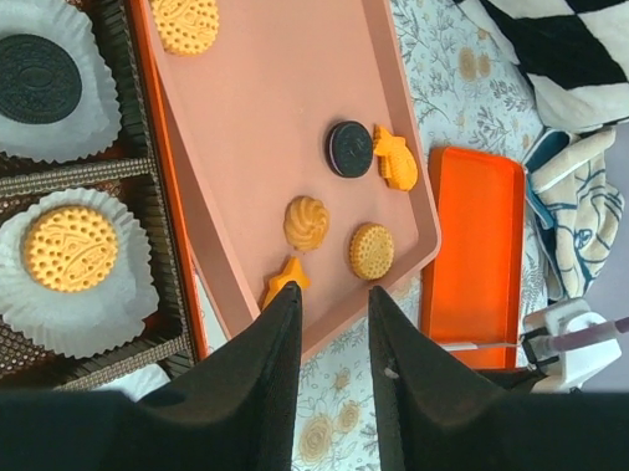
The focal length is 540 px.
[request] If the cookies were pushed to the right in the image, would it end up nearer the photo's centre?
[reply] yes
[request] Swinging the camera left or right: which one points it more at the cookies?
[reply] left
